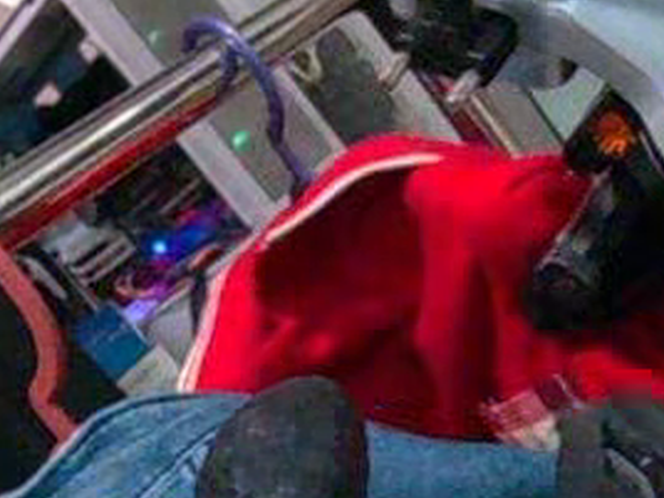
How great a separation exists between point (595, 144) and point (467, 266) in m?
0.076

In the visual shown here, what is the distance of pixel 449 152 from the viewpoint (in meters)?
0.341

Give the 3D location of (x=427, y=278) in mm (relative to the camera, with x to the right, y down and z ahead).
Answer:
(32, 10, 339)

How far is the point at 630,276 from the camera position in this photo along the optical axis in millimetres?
266

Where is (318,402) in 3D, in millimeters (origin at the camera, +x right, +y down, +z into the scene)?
(-1, 14, 93)

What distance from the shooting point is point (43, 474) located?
286mm

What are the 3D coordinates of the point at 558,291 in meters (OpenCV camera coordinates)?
(0.061, 0.012, 0.272)

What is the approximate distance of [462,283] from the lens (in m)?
0.318

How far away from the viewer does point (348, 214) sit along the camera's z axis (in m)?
0.361

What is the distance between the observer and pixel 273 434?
85 mm

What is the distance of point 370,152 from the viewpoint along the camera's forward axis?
14.12 inches

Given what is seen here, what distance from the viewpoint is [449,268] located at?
0.322 metres

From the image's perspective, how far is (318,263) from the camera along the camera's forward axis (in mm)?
366
